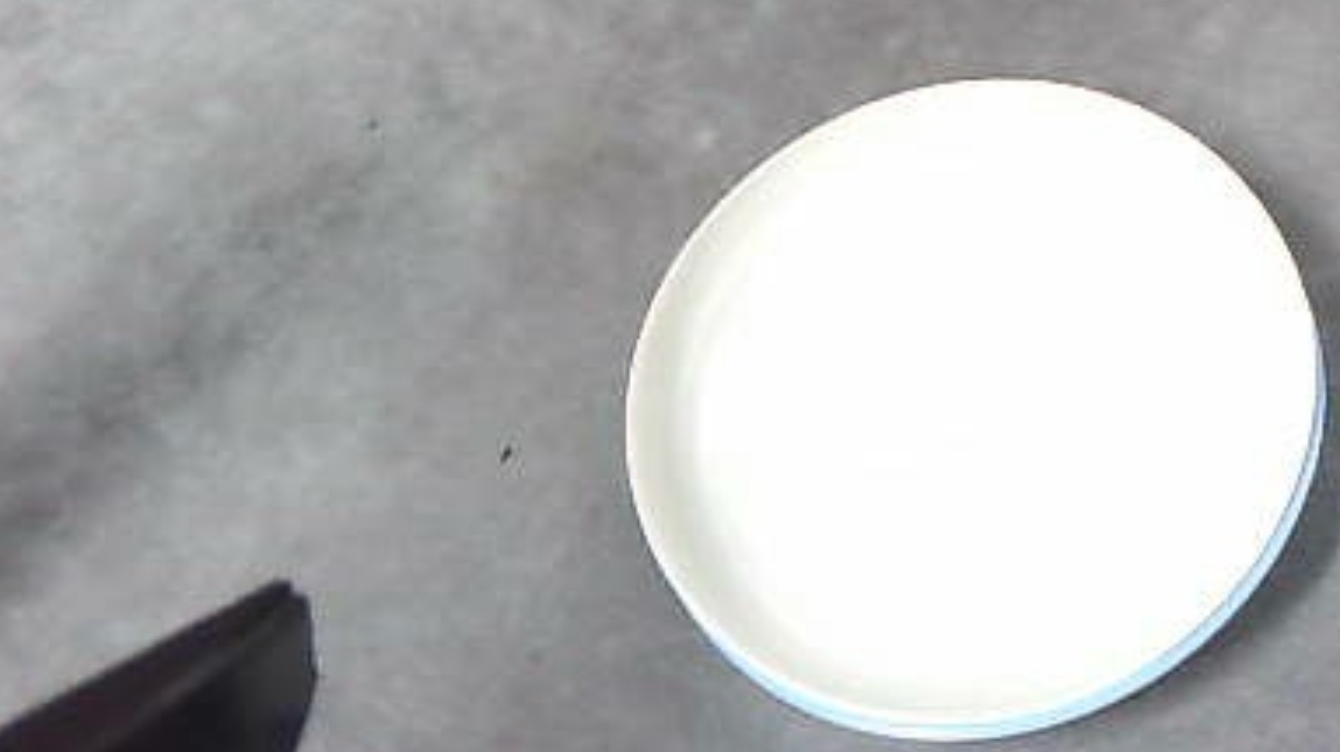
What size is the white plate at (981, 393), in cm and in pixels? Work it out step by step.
True size ≈ 20.2 cm
Edge pixels: (663, 565), (1289, 252)
Size in the image = √((1289 − 663)² + (565 − 252)²) = 700 px
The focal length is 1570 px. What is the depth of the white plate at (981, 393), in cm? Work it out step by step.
Distance from the camera = focal length × true size ÷ size in the image = 1570 × 20.2 ÷ 700 = 45.3 cm
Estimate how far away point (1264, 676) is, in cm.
41.3
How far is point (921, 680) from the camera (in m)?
0.42
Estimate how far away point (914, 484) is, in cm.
46.2
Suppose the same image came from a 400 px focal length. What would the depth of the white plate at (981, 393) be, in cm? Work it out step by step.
Distance from the camera = focal length × true size ÷ size in the image = 400 × 20.2 ÷ 700 = 11.5 cm
